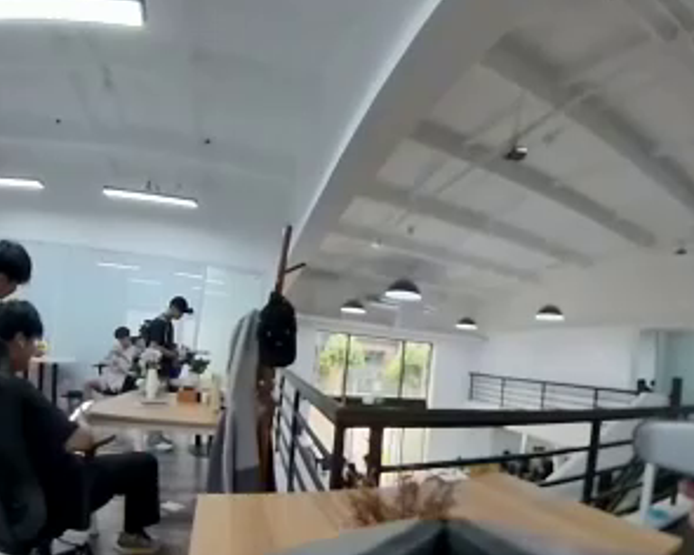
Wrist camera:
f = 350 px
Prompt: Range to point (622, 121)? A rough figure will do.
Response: 266 centimetres

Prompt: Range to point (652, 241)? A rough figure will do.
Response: 464 centimetres

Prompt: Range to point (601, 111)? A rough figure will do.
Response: 265 centimetres

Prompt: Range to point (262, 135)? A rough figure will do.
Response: 419 centimetres

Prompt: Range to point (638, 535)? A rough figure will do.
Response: 60 centimetres

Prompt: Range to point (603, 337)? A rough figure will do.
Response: 524 centimetres

